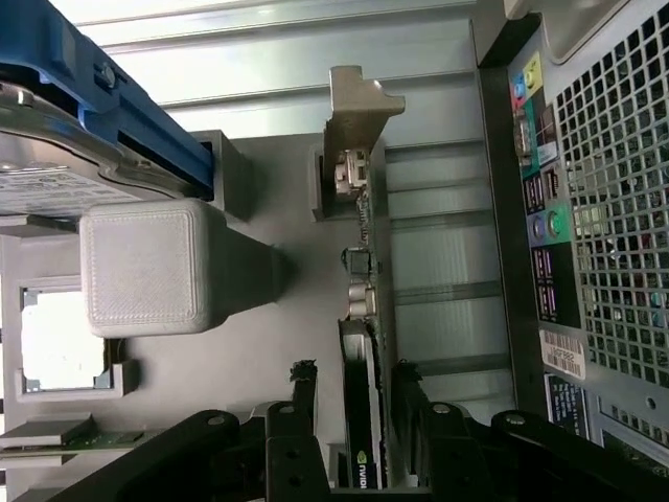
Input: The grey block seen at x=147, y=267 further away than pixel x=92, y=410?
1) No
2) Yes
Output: 1
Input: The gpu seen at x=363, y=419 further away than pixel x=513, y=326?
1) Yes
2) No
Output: 2
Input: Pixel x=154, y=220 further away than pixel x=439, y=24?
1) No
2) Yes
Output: 1
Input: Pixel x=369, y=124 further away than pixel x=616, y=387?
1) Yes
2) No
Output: 2
